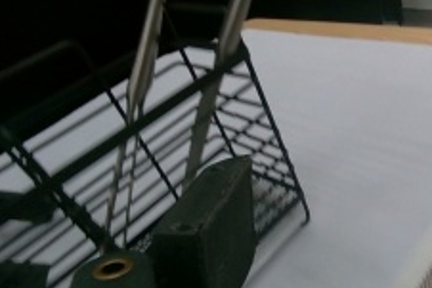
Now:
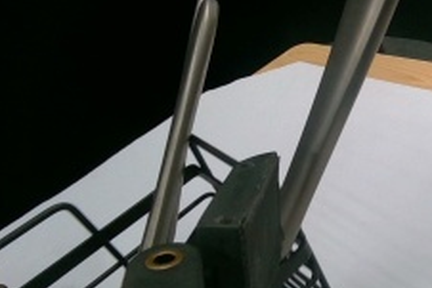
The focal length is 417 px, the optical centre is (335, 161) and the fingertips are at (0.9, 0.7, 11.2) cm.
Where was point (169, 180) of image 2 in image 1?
[147, 41]
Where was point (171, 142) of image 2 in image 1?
[149, 6]
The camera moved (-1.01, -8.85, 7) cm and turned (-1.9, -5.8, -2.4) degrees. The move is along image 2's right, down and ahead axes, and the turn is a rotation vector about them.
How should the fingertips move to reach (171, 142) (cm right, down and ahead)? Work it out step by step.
Same point in image 1: (149, 6)
Lens distortion: small
Without the rotation = (149, 6) rotated by (1.9, 5.8, 2.4) degrees = (202, -10)
Parallax in y = -10 − 142 = -152 px
Pixels from centre = -10 − 161 = -171 px
Depth = (focal length × move down − pixels from centre × move ahead) ÷ parallax = (417 × (-8.85) − (-171) × 7) ÷ (-152) = (-3690.45 − (-1197)) ÷ (-152) = -2493.45 ÷ (-152) = 16.4 cm
Right of the camera = (x − centre x) × depth ÷ focal length = (171 − 335) × 16.4 ÷ 417 = -6.4 cm
Down from the camera = (y − centre y) × depth ÷ focal length = (142 − 161) × 16.4 ÷ 417 = -0.7 cm
Offset = (right, down, depth) − fingertips = (-6.4, -0.7, 16.4) − (0.9, 0.7, 11.2) = (-7.3, -1.4, 5.2) cm
Between the fingers? no
